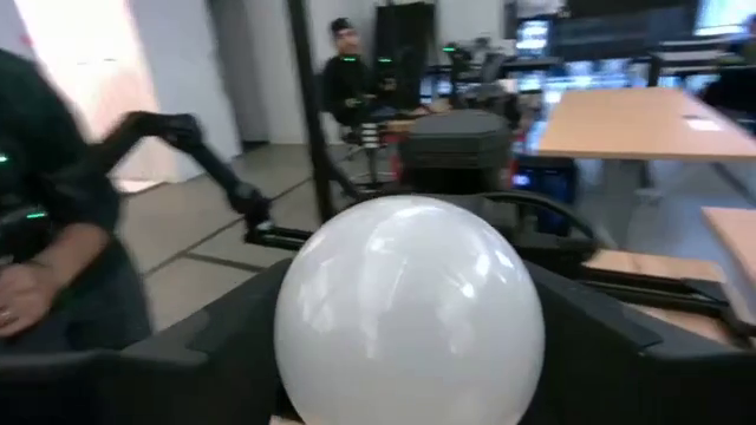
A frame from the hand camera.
### How far off is the lightbulb at 406,313 from the hand's fingertips? Answer in a sentence.
I'd put it at 3.8 centimeters.

